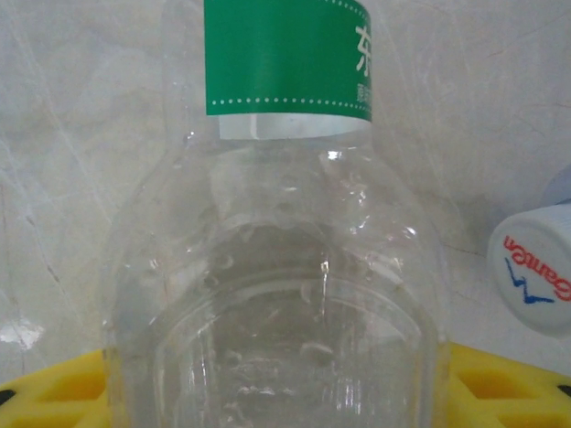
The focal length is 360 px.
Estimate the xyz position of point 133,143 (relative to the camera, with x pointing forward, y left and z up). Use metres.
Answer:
(0.096, 0.041, 0.019)

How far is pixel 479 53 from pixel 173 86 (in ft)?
0.30

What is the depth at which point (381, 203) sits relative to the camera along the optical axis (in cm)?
10.9

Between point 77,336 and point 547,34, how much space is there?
16.8cm

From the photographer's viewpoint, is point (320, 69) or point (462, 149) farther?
point (462, 149)

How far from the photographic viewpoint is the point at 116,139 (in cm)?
9.5

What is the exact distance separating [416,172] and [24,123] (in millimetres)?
110

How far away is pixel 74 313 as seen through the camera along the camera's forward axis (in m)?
0.10

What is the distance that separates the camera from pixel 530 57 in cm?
11.3

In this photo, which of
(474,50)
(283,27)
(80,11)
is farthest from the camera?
(474,50)

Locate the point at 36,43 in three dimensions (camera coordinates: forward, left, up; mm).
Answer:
(89, 63, 43)

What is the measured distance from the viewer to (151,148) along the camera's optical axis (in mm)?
97

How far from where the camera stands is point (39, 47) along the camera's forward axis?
89mm

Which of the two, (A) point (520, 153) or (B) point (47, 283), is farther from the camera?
(A) point (520, 153)

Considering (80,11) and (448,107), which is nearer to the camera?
(80,11)

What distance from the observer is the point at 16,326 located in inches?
3.78

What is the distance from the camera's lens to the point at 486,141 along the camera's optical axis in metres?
0.11

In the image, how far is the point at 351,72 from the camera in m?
0.07

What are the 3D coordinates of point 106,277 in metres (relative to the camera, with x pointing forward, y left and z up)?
(0.098, 0.049, -0.018)

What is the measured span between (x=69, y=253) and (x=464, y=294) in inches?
4.79

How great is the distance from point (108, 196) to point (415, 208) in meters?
0.09

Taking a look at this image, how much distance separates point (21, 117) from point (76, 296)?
0.161ft

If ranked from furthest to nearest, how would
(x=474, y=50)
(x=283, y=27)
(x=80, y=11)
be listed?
(x=474, y=50) > (x=80, y=11) > (x=283, y=27)
